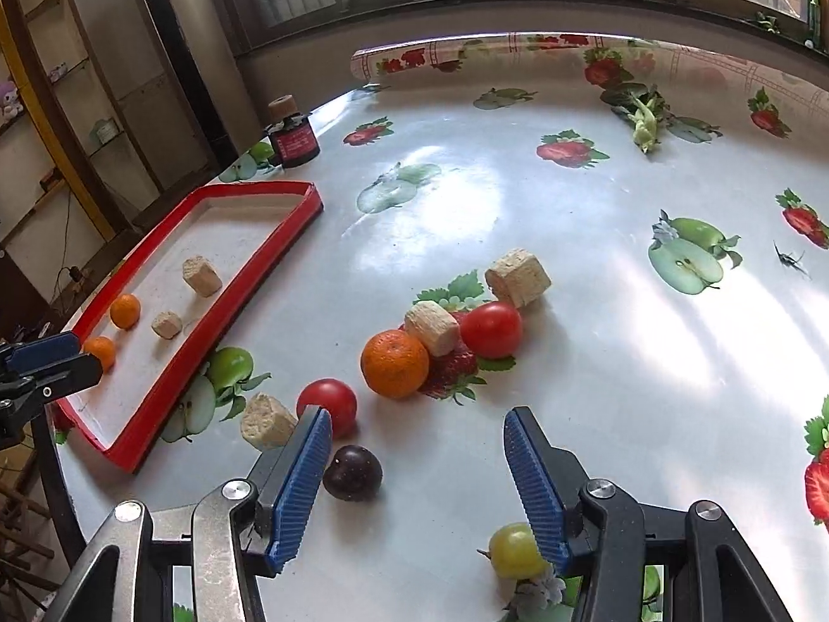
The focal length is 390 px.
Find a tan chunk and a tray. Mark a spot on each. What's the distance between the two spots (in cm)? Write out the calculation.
Tan chunk: at (428, 321), depth ≈ 21.7 cm
Tray: at (241, 227), depth ≈ 38.2 cm
Gap in the image plane ≈ 21.6 cm
Depth gap = 38.2 - 21.7 = 16.5 cm
Total distance = √(gap in the image plane² + depth gap²) = √(21.6² + 16.5²) = 27.2 cm
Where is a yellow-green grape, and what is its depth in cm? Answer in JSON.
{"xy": [516, 556], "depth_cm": 12.8}
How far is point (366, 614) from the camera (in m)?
0.139
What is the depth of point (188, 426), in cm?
23.1
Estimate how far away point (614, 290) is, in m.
0.229
